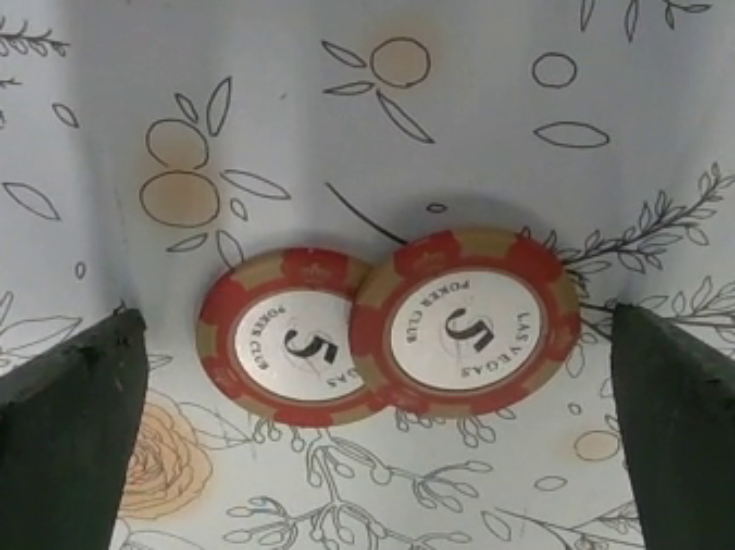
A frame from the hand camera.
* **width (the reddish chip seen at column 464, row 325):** 39 millimetres
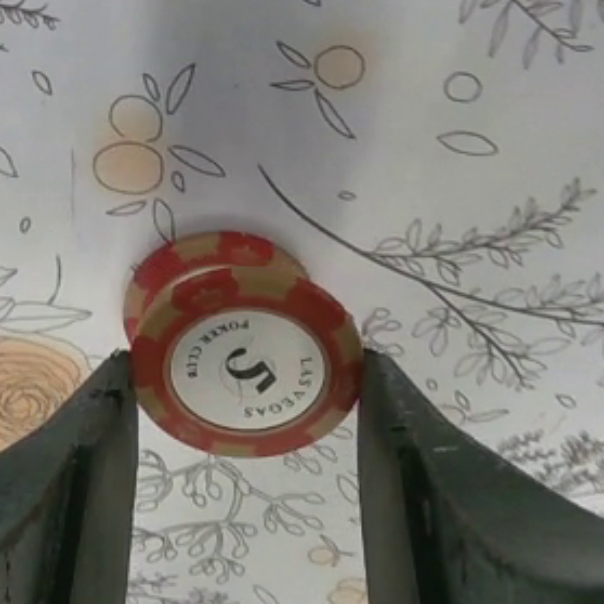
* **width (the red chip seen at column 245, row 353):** 38 millimetres
